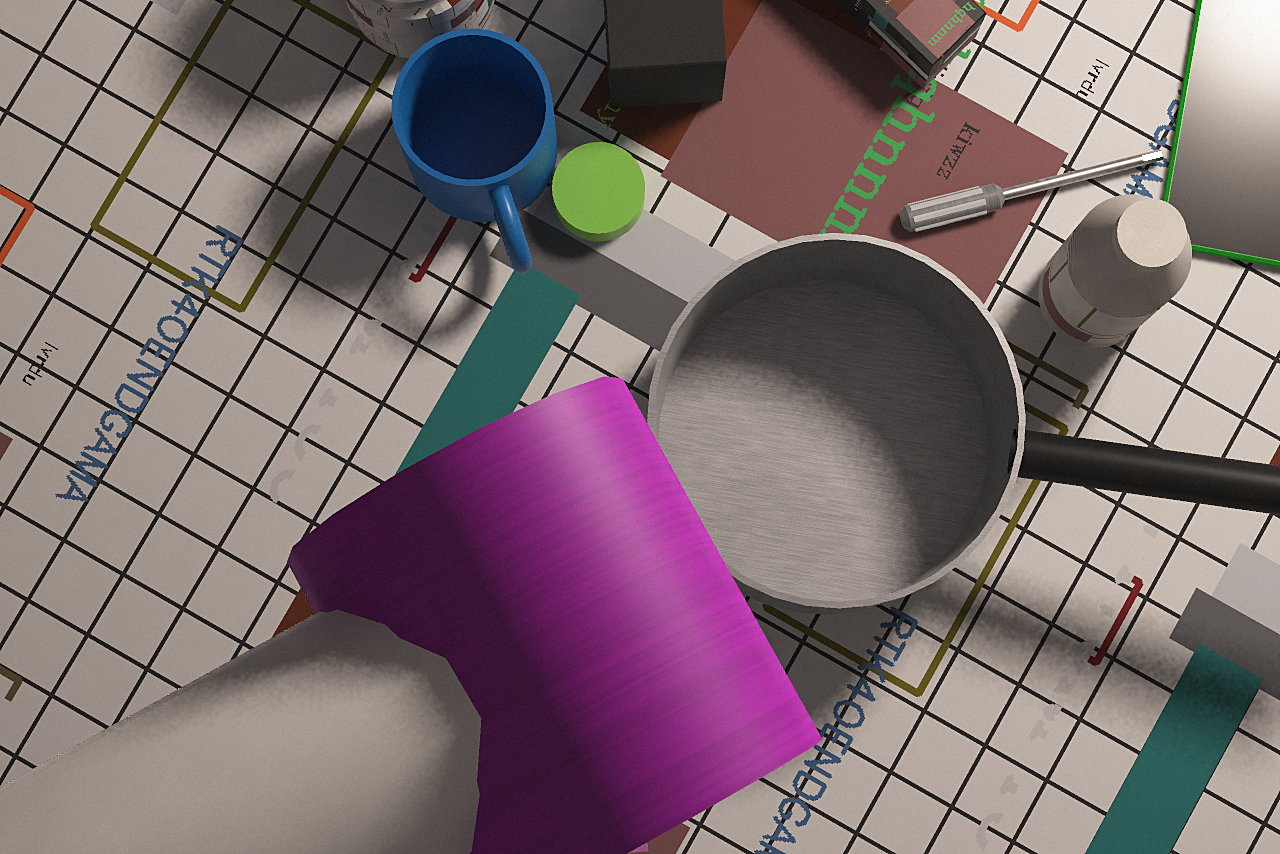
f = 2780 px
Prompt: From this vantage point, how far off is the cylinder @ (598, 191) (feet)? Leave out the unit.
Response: 4.4

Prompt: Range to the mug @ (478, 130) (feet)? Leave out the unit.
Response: 4.5

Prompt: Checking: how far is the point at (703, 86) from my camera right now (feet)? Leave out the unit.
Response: 4.4

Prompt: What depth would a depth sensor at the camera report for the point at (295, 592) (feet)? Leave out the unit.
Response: 4.4

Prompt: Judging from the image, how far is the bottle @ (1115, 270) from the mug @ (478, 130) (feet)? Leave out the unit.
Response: 1.1

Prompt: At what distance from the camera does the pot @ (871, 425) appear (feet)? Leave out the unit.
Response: 4.4

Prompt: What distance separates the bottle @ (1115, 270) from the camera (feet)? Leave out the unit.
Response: 4.0

